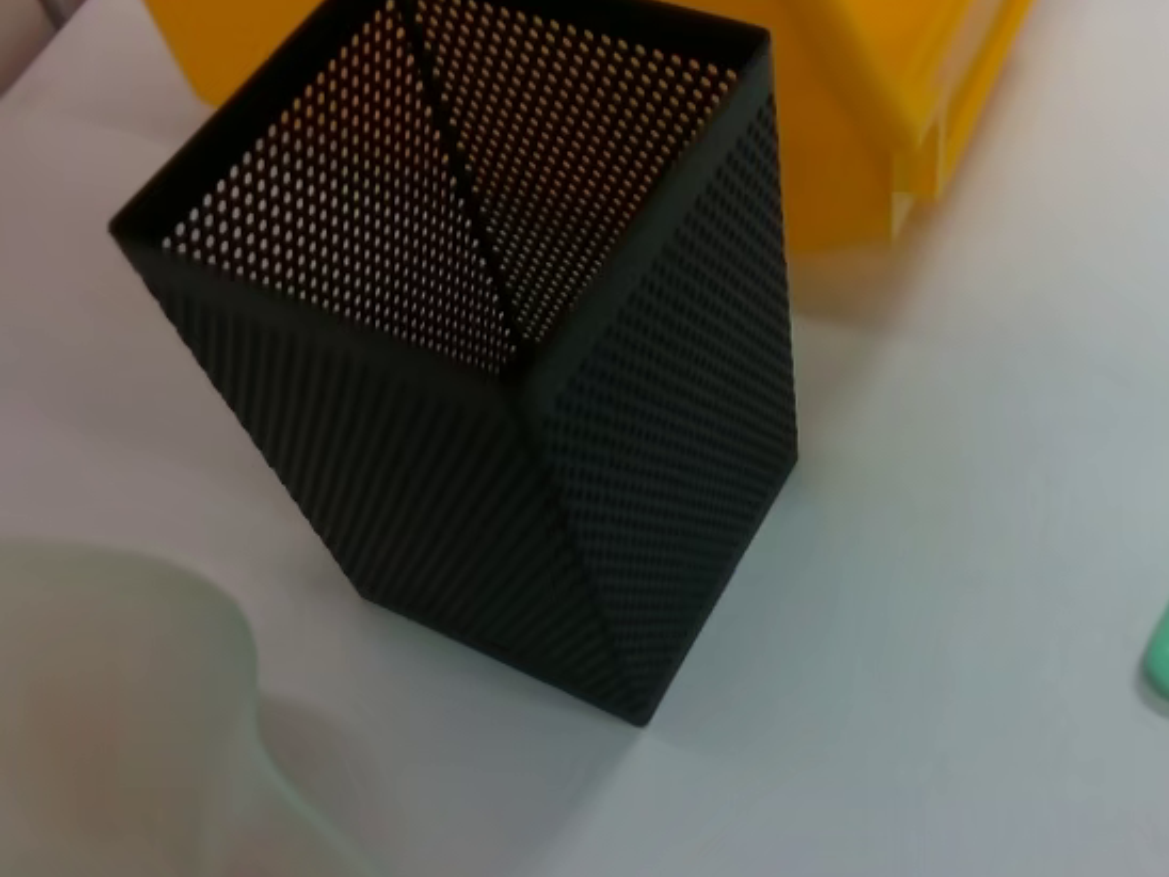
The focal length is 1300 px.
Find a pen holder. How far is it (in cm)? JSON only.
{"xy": [466, 261], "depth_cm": 26.0}
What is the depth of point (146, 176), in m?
0.351
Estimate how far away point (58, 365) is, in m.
0.319
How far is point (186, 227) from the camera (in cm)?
19.5
